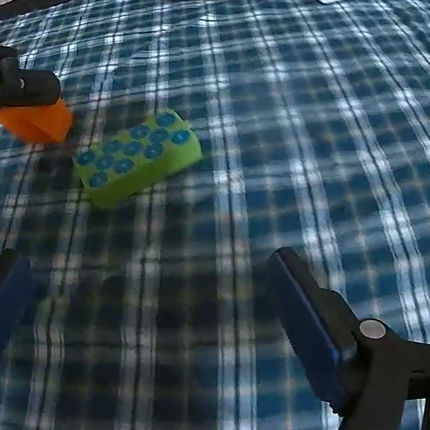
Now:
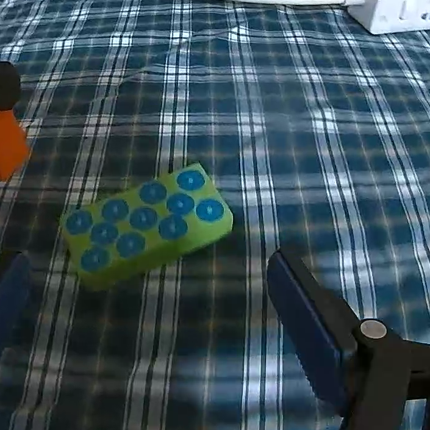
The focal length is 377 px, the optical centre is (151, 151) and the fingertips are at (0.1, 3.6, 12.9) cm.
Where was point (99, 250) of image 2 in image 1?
[101, 173]
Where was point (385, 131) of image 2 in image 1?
[331, 73]
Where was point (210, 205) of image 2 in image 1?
[180, 133]
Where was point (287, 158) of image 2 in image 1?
[246, 101]
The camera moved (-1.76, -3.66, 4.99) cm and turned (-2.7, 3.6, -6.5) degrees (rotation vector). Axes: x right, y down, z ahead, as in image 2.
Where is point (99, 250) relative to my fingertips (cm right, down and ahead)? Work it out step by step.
Same point in image 1: (101, 173)
Lens distortion: small
Without the rotation = (101, 173) rotated by (2.7, -3.6, 6.5) degrees = (76, 148)
Parallax in y = 148 − 250 = -102 px
Pixels from centre = 148 − 151 = -3 px
Depth = (focal length × move down − pixels from centre × move ahead) / parallax = (377 × (-3.66) − (-3) × 4.99) / (-102) = (-1379.82 − (-14.97)) / (-102) = -1364.85 / (-102) = 13.4 cm
Right of the camera = (x − centre x) × depth / focal length = (99 − 151) × 13.4 / 377 = -1.8 cm
Down from the camera = (y − centre y) × depth / focal length = (250 − 151) × 13.4 / 377 = 3.5 cm
From the fingertips = (right, down, depth) − fingertips = (-1.8, 3.5, 13.4) − (0.1, 3.6, 12.9) = (-1.9, -0.1, 0.5) cm
Would closing now pinch that exact spot? maybe
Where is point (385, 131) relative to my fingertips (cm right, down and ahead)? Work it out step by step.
Same point in image 1: (331, 73)
Lens distortion: too large to triangulate
Estimated depth ≈ 16.9 cm
Right of the camera ≈ 12.2 cm
Down from the camera ≈ -1.1 cm
From the fingertips = (right, down, depth) − fingertips = (12.2, -1.1, 16.9) − (0.1, 3.6, 12.9) = (12.1, -4.7, 4.0) cm
Would closing now pinch that exact spot? no
